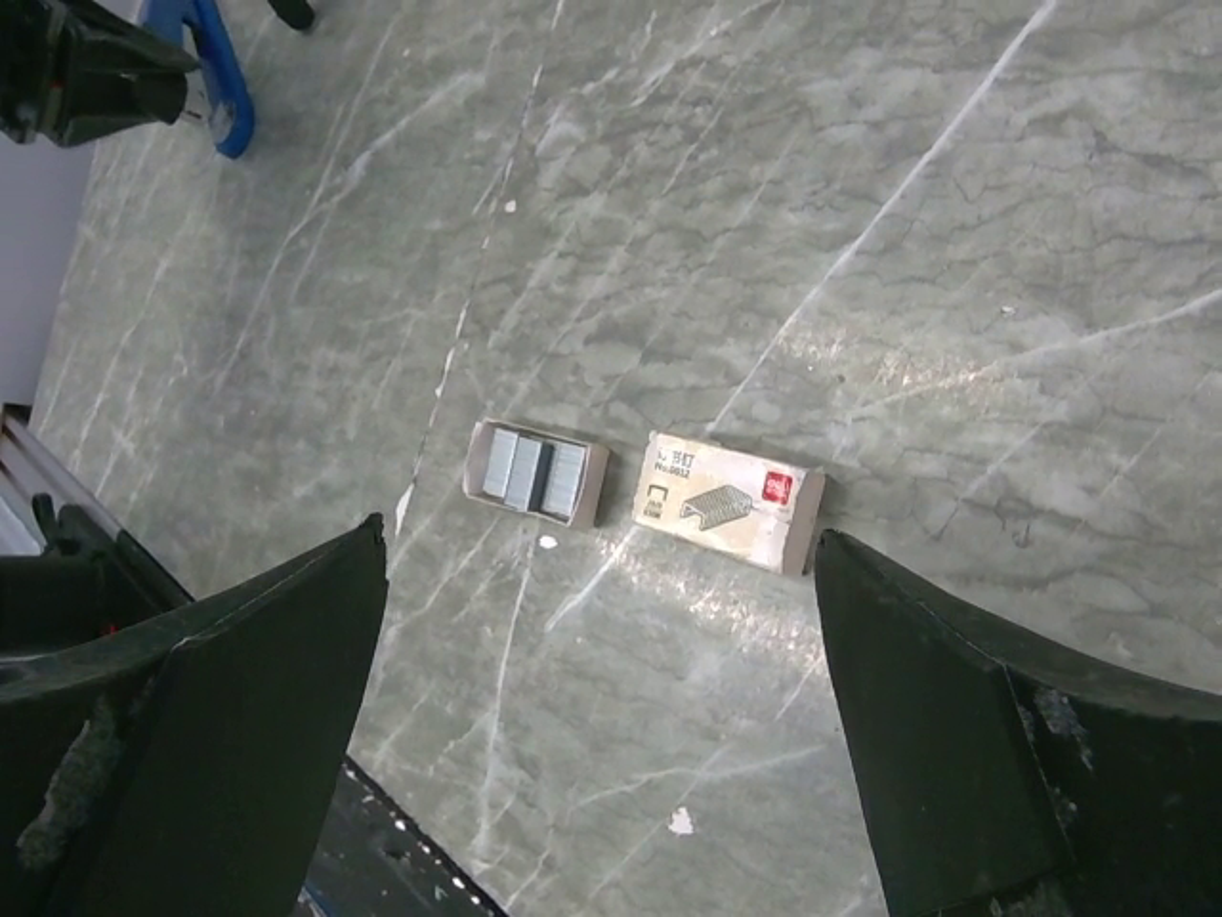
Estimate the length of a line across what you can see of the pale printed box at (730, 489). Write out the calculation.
Physical size ≈ 3.0 cm
Endpoints: (715, 550), (740, 454)
Apparent size = √((740 - 715)² + (550 - 454)²) = 99 px
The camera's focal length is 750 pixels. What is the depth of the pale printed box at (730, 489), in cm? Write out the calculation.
Depth = focal length · physical size / apparent size = 750 · 3.0 / 99 = 22.7 cm
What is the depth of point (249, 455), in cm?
41.9
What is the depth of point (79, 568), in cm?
46.9
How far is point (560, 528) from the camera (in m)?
0.282
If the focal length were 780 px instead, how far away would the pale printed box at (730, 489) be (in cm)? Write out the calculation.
Depth = focal length · physical size / apparent size = 780 · 3.0 / 99 = 23.6 cm
